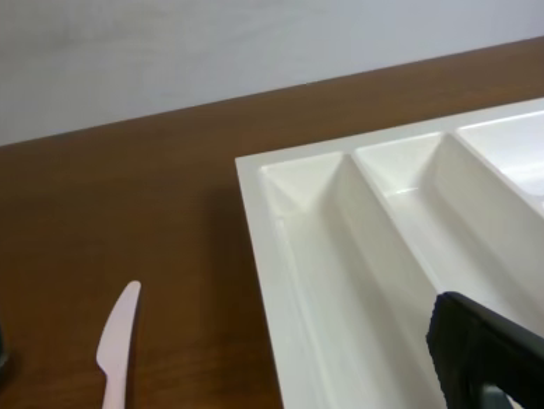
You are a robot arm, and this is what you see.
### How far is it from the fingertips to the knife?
9.3 in

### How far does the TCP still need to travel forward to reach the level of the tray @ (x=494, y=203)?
7.7 in

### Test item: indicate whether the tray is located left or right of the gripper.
Right

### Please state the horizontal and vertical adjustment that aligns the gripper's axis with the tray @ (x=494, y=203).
Right by 7.5 in / down by 3.7 in

